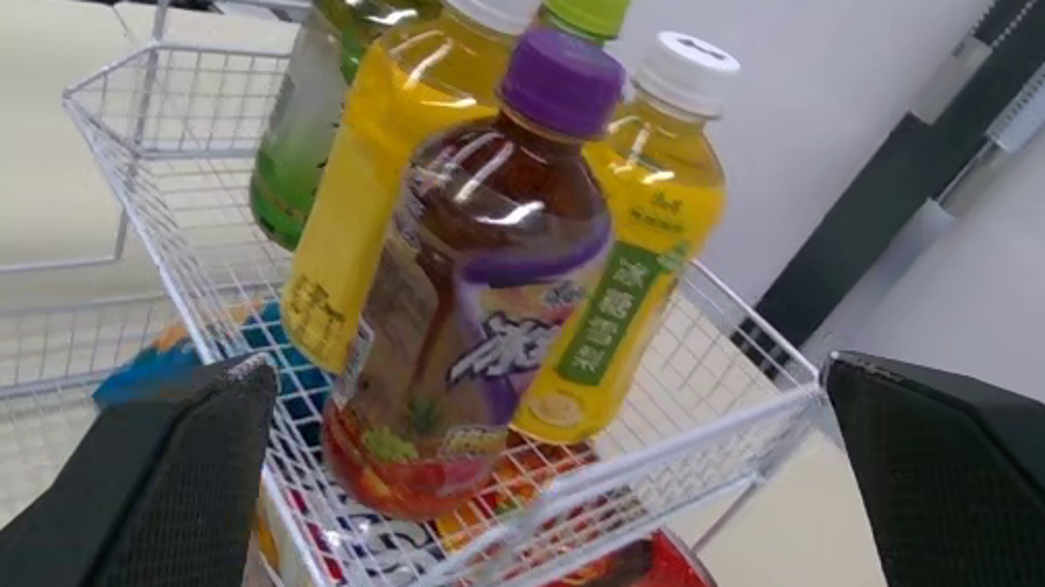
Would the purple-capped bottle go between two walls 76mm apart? Yes.
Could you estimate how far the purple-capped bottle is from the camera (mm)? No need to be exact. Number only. 220
